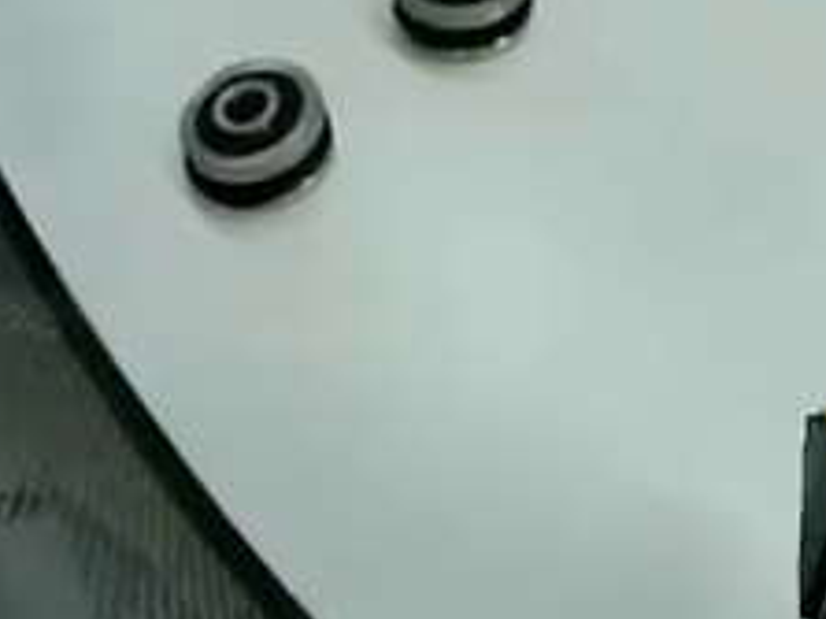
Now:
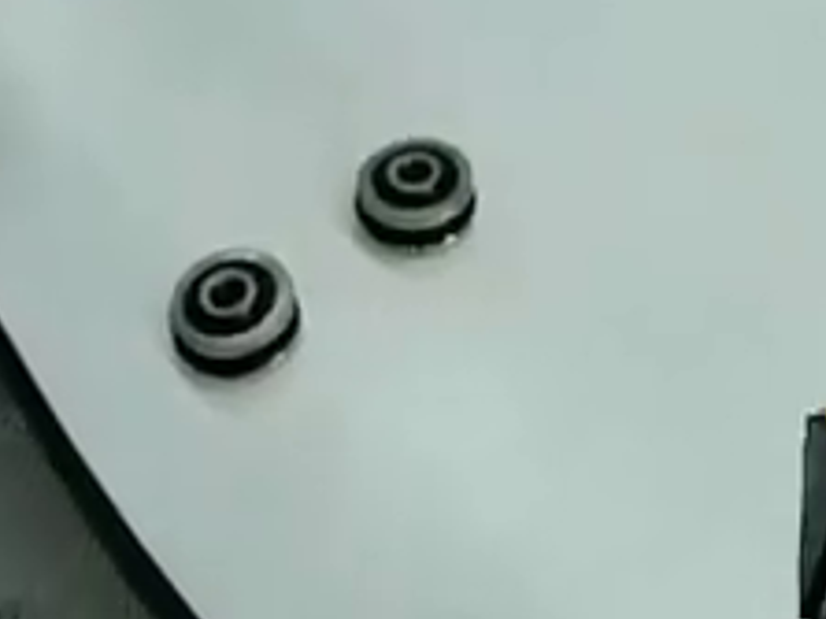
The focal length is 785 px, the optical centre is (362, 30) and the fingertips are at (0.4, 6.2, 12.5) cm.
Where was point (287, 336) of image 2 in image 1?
[317, 154]
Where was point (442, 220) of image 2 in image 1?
[493, 19]
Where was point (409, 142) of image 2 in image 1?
out of view
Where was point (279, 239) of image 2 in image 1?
[305, 49]
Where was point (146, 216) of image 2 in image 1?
[160, 46]
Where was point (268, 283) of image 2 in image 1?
[293, 94]
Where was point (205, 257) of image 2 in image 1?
[221, 71]
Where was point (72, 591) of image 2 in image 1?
[83, 461]
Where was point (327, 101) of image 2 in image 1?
out of view
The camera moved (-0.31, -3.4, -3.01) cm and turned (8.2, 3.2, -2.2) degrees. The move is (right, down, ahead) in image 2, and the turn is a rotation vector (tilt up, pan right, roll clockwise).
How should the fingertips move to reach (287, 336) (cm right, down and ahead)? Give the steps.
Match in image 1: (317, 154)
Lens distortion: too large to triangulate
Estimated depth ≈ 24.2 cm
Right of the camera ≈ -2.4 cm
Down from the camera ≈ 10.0 cm
From the fingertips = (right, down, depth) − fingertips = (-2.4, 10.0, 24.2) − (0.4, 6.2, 12.5) = (-2.8, 3.8, 11.7) cm
Between the fingers? no
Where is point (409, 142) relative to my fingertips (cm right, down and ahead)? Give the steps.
Match in image 1: out of view, so can't triangulate
Estimated depth ≈ 29.2 cm
Right of the camera = (x − centre x) × depth ÷ focal length = (409 − 362) × 29.2 ÷ 785 = 1.7 cm
Down from the camera = (y − centre y) × depth ÷ focal length = (142 − 30) × 29.2 ÷ 785 = 4.2 cm
From the fingertips = (right, down, depth) − fingertips = (1.7, 4.2, 29.2) − (0.4, 6.2, 12.5) = (1.3, -2.0, 16.7) cm
Between the fingers? no
